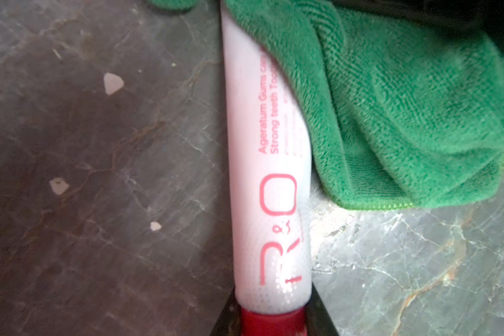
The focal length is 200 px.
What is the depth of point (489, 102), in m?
0.074
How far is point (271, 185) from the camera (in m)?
0.074
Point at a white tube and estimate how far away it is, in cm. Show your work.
Position in the image: (268, 136)
Edges: (264, 51), (277, 314)
Apparent size = sqrt((277 - 264)^2 + (314 - 51)^2) = 263 px
True size: about 8.9 cm
Distance = focal length * true size / apparent size = 200 * 8.9 / 263 = 6.8 cm
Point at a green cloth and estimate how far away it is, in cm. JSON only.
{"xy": [420, 108], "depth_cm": 8.0}
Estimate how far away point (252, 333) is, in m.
0.067
